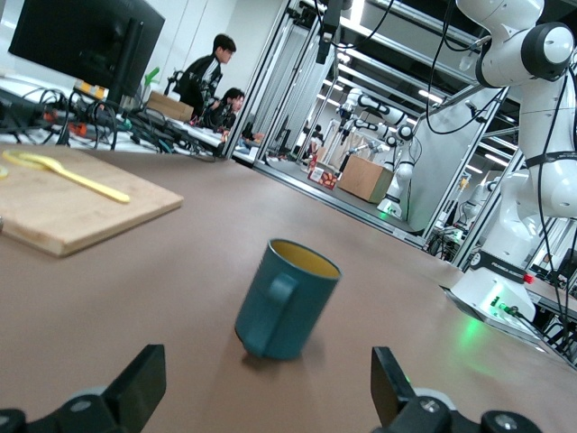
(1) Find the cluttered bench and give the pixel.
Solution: x=54, y=118
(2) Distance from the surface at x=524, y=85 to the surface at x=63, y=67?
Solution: 119.5 cm.
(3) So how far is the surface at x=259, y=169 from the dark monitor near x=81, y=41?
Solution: 120.7 cm.
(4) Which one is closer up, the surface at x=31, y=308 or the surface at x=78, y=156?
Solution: The surface at x=31, y=308.
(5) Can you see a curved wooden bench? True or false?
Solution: False.
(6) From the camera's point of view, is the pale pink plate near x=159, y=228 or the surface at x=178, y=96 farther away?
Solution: I can't tell, because I don't see any pale pink plate.
